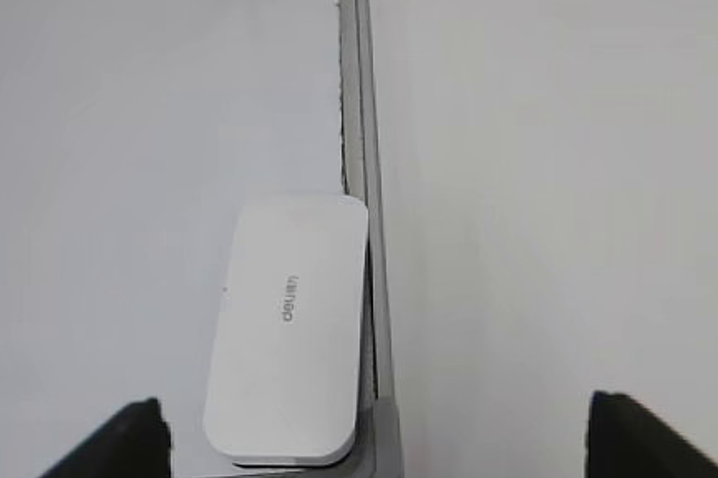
Query: How far forward must the end effector still travel before its fingertips draw even with the eraser at 287,329? (Unit: centimeters) No need to be exact.
Result: The gripper's remaining advance to be level with the eraser at 287,329 is 21 cm.
Query: How far do I shift left or right to line up with the eraser at 287,329? (Unit: centimeters) No need to be exact.
Result: In the left-right direction, the eraser at 287,329 is displaced from the claw by 3 cm to the left.
